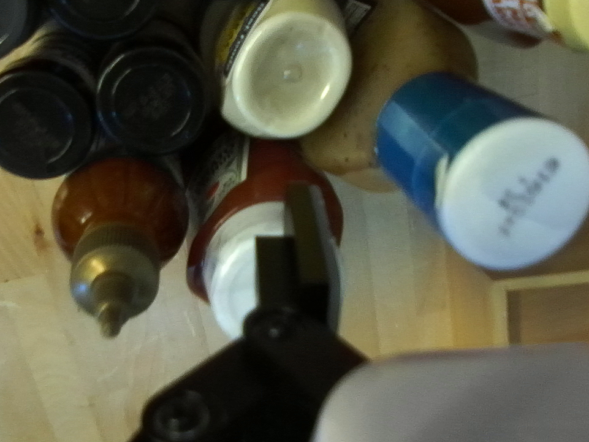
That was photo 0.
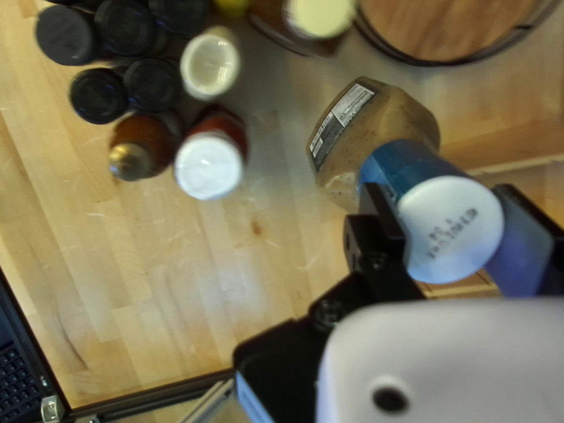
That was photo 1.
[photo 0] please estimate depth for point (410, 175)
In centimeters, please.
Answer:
Maybe 18.4 centimeters.
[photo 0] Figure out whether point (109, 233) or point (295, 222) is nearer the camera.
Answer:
The nearer one is point (295, 222).
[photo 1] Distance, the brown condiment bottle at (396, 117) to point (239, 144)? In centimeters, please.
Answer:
15.3 centimeters
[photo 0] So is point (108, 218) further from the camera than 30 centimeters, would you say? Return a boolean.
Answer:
False
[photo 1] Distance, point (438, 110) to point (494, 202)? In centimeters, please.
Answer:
Straight line: 36.8 centimeters.
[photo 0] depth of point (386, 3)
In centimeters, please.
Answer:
That's 25.6 centimeters.
